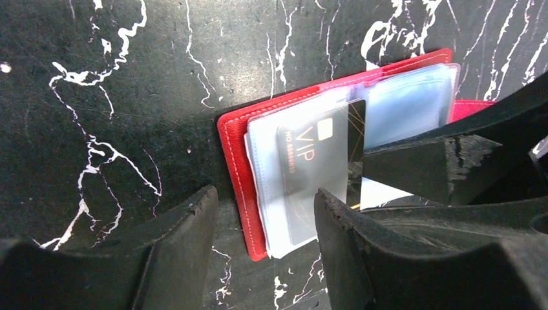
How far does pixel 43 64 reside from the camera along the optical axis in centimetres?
9.6

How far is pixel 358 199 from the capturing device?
0.188m

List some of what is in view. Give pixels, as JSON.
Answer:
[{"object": "clear sleeve", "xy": [265, 145]}]

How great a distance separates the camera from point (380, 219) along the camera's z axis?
130 millimetres

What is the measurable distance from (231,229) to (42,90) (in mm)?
113

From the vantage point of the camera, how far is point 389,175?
17.0cm

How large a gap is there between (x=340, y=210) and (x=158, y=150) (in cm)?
8.4

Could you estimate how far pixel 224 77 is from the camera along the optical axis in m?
0.126

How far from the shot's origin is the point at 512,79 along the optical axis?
0.768 feet

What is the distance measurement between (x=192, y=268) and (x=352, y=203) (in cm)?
12.1

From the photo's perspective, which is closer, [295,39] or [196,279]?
[196,279]

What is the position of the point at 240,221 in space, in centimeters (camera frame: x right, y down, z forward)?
(-1.7, 3.9, 16.9)

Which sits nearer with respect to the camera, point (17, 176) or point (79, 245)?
point (17, 176)

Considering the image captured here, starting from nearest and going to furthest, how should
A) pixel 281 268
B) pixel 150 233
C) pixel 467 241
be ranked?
pixel 150 233 < pixel 467 241 < pixel 281 268

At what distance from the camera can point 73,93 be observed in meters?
0.104

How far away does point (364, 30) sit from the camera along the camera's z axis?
14.8 cm

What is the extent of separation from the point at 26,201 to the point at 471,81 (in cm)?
28.2

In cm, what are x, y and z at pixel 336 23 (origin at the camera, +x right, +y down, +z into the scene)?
(3.4, -6.7, 13.9)
